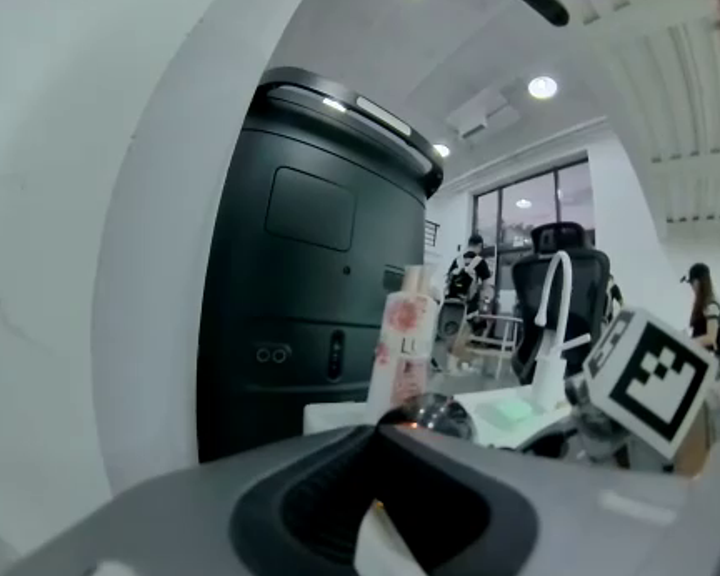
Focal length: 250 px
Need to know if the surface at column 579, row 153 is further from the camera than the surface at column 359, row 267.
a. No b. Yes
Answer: b.
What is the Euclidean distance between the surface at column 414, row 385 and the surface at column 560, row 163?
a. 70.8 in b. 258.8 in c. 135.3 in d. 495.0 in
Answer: b.
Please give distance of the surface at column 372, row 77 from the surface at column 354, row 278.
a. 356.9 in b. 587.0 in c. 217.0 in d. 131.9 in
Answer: c.
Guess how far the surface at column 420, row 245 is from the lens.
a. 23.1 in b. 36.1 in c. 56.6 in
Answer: a.
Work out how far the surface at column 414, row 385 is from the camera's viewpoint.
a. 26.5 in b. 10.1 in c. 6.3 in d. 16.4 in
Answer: b.
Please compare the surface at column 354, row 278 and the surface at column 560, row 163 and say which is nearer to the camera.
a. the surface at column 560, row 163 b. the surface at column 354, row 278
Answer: b.
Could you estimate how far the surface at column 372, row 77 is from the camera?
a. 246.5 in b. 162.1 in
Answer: b.
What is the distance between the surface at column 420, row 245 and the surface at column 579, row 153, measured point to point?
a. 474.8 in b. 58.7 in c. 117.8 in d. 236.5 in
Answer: d.
